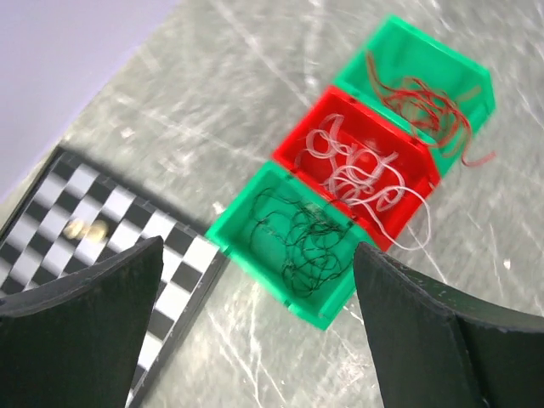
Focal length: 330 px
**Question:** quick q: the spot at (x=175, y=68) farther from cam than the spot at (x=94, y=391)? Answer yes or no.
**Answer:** yes

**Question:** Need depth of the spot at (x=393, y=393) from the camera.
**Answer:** It's roughly 9.8 centimeters from the lens.

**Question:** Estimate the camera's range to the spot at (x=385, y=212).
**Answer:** That's 43.1 centimeters.

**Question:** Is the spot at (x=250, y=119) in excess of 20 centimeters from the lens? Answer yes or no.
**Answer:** yes

